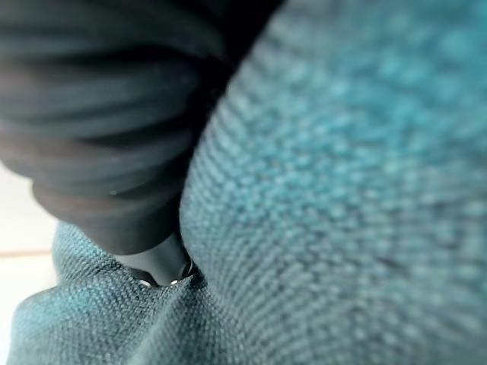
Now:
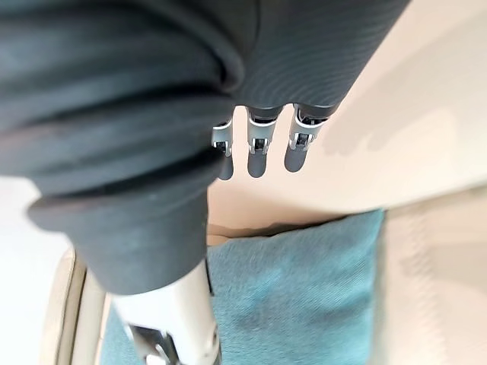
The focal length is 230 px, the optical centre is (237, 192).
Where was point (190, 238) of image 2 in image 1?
on the gripper
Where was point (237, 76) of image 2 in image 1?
on the gripper
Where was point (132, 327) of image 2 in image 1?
on the gripper
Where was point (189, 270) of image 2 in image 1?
on the gripper
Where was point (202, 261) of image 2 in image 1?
on the gripper
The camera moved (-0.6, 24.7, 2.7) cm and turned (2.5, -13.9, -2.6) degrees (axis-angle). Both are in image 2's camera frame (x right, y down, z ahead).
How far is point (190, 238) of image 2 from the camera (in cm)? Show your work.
In image 1: it moves with the camera, so can't triangulate
Estimated depth ≈ 6.9 cm
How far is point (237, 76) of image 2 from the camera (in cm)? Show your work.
In image 1: it moves with the camera, so can't triangulate
Estimated depth ≈ 5.9 cm
